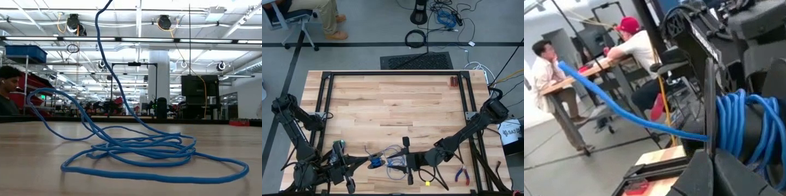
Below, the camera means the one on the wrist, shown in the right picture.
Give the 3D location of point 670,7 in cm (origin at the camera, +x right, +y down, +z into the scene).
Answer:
(5.9, -31.4, 101.4)

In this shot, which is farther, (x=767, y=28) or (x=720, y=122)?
(x=767, y=28)

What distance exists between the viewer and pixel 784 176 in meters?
0.133

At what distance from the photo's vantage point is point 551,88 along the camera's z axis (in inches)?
132.68

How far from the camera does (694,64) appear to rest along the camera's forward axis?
0.612 metres

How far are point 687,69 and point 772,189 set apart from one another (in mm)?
1039

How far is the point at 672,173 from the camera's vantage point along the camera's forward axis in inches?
32.52

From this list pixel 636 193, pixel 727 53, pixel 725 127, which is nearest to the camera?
pixel 725 127

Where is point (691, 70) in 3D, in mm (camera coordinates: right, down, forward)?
(141, -104, 1091)

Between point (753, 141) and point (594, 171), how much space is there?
3.188 meters

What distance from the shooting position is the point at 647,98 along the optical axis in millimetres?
3022

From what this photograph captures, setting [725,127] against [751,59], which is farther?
[751,59]

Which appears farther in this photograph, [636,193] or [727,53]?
[636,193]

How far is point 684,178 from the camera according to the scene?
7.6 cm

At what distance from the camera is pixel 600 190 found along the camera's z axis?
8.829 ft

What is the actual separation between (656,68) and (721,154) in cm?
110.3

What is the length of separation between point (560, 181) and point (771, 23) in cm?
343.2

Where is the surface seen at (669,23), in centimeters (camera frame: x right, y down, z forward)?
(3.0, -14.5, 57.1)

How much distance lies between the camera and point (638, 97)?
3.063m

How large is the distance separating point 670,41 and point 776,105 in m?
0.467

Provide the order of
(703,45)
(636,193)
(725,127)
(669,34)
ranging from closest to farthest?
1. (725,127)
2. (703,45)
3. (669,34)
4. (636,193)

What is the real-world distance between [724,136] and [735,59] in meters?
0.313

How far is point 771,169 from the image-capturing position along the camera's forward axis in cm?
14.0
